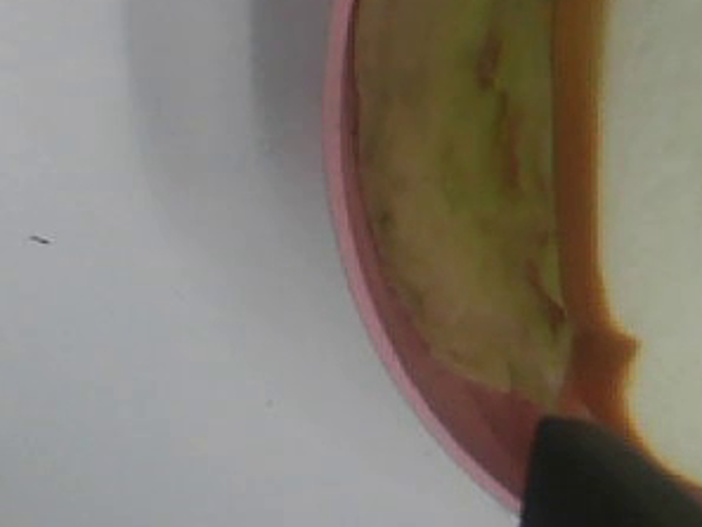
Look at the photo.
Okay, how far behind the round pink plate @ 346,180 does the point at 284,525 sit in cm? It's 5.7 centimetres farther away.
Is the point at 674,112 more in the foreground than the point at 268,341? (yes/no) yes
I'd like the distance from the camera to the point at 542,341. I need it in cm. The depth is 24.8 centimetres.
